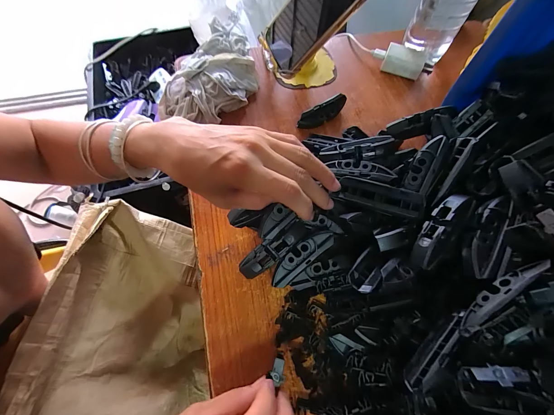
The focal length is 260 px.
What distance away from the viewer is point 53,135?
26.7cm

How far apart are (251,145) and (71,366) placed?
0.41 m

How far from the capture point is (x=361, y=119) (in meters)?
0.35

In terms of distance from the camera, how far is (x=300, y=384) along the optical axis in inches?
8.73

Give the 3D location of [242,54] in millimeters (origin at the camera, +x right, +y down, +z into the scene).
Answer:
(-45, -202, 350)

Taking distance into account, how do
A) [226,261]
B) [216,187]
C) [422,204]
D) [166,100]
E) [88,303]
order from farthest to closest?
[88,303], [166,100], [226,261], [422,204], [216,187]

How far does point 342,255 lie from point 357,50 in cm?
32.9

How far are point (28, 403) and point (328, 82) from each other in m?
0.52

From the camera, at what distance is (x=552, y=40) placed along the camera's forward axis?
0.849ft

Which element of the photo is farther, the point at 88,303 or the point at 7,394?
the point at 88,303

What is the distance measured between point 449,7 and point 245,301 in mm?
432

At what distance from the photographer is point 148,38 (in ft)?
2.85

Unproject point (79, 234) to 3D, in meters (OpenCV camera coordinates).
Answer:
(-0.263, 0.036, 0.352)

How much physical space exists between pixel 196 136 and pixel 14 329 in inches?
17.70

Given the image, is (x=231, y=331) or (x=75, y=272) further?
(x=75, y=272)

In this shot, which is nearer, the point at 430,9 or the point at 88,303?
the point at 430,9

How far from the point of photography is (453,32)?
1.186 ft

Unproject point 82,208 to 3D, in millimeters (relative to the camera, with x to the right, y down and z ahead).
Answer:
(-268, 1, 366)

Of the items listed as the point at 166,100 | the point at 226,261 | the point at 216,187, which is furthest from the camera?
the point at 166,100

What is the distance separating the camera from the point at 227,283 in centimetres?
25.4

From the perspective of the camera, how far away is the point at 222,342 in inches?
9.17

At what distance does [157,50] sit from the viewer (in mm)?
893

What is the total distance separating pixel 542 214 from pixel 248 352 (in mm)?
243
